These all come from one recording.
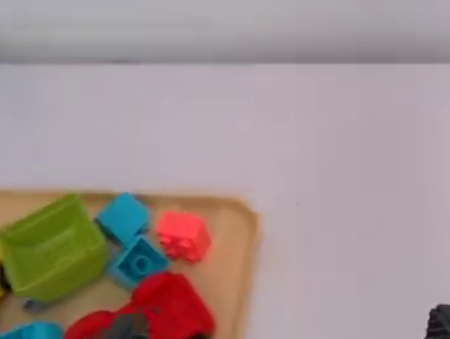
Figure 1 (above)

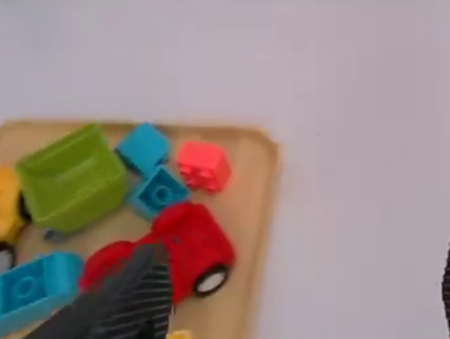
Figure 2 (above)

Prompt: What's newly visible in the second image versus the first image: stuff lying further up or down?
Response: Down.

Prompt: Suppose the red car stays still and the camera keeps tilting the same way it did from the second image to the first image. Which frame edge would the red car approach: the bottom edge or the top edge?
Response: The bottom edge.

